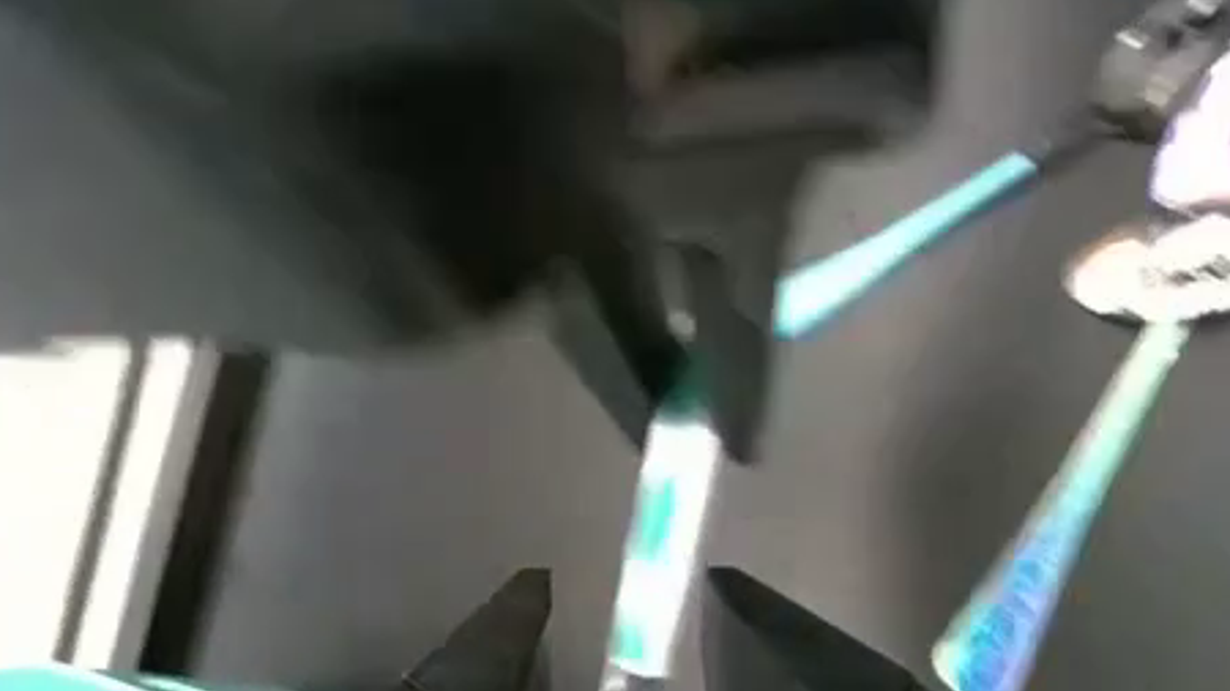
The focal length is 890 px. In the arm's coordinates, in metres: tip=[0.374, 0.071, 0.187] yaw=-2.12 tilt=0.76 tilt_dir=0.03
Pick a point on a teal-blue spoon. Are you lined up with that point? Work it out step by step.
Teal-blue spoon: pixel (657, 506)
Where the gripper would land if lowered vertically: (675, 614)
Error right in the image ≈ -0.003 m
Error up in the image ≈ 0.016 m
Image right, in the arm's axes = (cos(yaw), sin(yaw)) = (cos(-2.12), sin(-2.12)) = (-0.522, -0.853)
Image up, in the arm's axes = (-sin(yaw), cos(yaw)) = (0.853, -0.522)
Move = error right * image right + error up * image up = -0.003 * (-0.522, -0.853) + 0.016 * (0.853, -0.522) = (0.015, -0.006) m
Goal = tip + move = (0.374, 0.071) + (0.015, -0.006) = (0.389, 0.065) m
Length of the move = sqrt(0.015^2 + (-0.006)^2) = 0.016 m
Lined up (within 0.02 m)? 0.016 < 0.02, so yes
